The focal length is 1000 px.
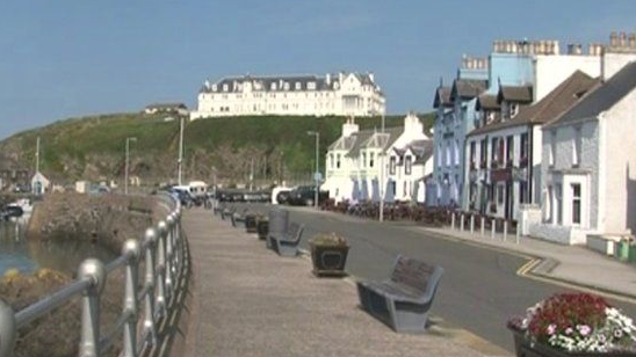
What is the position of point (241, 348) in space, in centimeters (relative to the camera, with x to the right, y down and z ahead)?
(-86, 192, 1127)

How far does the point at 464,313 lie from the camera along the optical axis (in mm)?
18389

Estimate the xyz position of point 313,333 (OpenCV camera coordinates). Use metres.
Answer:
(-0.06, 1.96, 12.67)

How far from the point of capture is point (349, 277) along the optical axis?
68.8 ft

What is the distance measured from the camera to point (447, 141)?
70.3m

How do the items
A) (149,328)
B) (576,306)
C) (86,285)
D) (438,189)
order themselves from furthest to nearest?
(438,189), (149,328), (576,306), (86,285)

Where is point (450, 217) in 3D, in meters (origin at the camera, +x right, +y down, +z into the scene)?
(7.86, 2.32, 60.48)

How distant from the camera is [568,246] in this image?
44.0m

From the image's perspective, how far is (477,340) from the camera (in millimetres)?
12705

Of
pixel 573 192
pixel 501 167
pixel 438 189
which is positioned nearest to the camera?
pixel 573 192

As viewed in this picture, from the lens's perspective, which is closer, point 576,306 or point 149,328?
point 576,306

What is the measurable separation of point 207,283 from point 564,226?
100.0 ft

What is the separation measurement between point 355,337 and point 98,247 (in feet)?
208

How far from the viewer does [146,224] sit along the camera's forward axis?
5528 centimetres

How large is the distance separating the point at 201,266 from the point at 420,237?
25804 millimetres

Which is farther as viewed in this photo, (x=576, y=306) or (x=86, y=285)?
(x=576, y=306)

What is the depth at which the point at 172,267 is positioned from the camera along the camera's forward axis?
15.8 metres

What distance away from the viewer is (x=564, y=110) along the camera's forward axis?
170ft

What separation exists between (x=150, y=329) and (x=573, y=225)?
3841 centimetres

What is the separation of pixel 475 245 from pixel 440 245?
2072mm

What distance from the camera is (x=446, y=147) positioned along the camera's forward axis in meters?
70.9

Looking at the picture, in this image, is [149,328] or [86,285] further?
[149,328]

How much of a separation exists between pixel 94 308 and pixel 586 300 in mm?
3819
